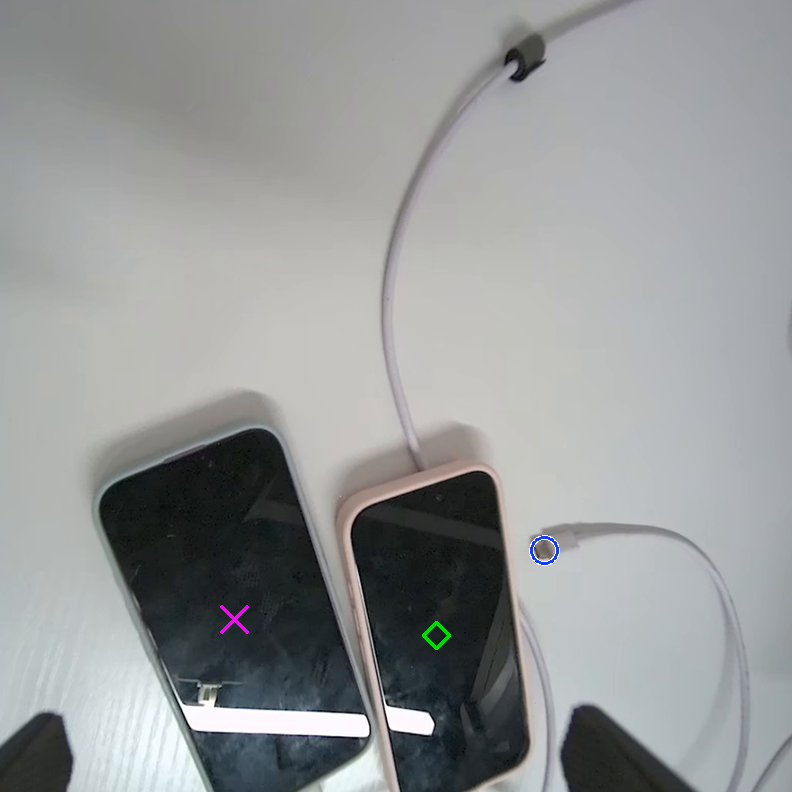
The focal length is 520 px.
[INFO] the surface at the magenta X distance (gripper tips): 12.0 cm
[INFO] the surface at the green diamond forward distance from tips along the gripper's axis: 11.0 cm
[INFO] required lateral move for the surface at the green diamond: Right
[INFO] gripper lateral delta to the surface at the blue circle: 11.1 cm to the right
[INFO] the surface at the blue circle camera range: 26.0 cm
